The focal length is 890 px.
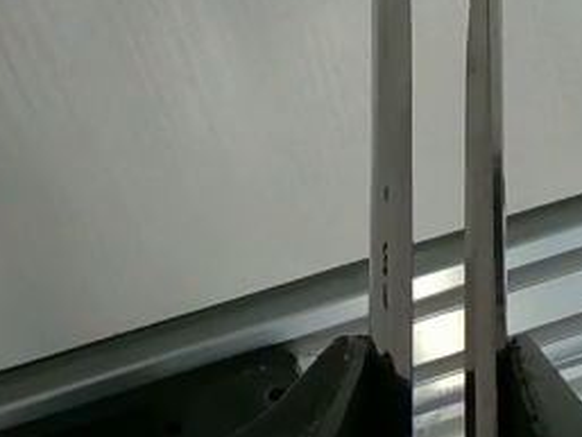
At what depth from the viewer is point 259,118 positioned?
28.1 cm

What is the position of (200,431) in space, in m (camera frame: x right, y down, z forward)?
(-0.033, 0.079, 0.336)

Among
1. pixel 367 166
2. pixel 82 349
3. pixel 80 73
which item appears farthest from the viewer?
pixel 82 349

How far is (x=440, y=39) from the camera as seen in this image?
27.0 centimetres

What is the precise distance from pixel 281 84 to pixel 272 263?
0.07 meters

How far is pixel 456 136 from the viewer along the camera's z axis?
0.28 metres

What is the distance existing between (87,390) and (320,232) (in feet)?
0.34

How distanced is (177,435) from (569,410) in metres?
0.25

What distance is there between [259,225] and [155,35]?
7.1 cm

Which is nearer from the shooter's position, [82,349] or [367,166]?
[367,166]

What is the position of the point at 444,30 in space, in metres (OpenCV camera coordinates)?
(0.047, -0.057, 0.268)

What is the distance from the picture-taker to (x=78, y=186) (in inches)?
11.44

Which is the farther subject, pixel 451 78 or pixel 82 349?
pixel 82 349

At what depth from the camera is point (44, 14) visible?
263mm

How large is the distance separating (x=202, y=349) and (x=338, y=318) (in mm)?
49

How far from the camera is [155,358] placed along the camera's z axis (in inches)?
12.72

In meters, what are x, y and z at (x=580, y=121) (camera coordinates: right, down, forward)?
(0.097, -0.033, 0.287)

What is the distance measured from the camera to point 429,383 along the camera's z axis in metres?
0.34

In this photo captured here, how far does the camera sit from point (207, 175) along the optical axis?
29.1 centimetres

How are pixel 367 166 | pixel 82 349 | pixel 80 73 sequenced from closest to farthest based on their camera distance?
1. pixel 80 73
2. pixel 367 166
3. pixel 82 349

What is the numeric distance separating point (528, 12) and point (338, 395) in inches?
7.42

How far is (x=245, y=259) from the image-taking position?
0.31 m
